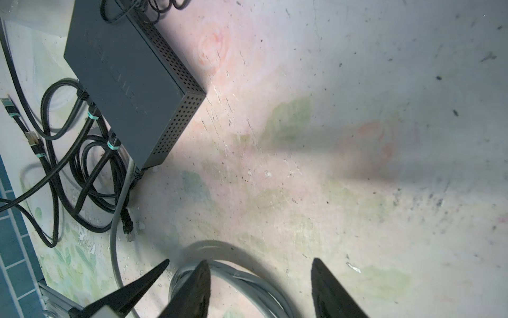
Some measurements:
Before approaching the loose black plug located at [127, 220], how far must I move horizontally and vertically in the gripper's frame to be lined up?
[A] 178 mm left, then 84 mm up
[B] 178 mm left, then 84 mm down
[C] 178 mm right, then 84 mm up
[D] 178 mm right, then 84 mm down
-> [B]
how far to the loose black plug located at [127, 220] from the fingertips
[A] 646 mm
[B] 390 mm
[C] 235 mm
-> [C]
